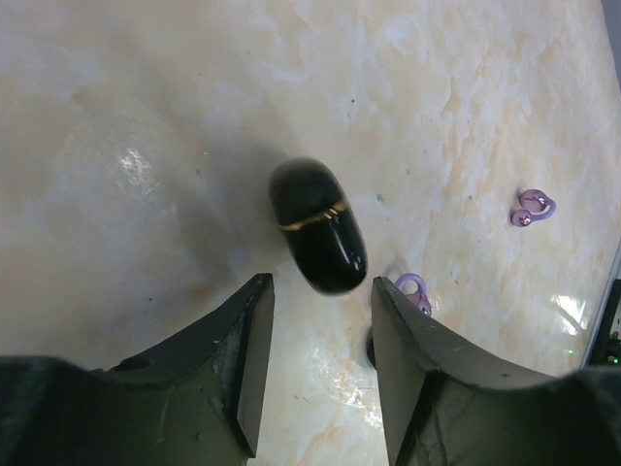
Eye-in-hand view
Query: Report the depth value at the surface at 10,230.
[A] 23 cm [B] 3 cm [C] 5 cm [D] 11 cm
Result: [D] 11 cm
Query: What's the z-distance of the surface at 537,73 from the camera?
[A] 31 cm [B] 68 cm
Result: [A] 31 cm
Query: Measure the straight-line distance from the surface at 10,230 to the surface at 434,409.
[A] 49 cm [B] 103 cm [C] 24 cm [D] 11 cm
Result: [D] 11 cm
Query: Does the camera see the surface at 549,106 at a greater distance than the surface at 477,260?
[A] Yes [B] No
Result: [A] Yes
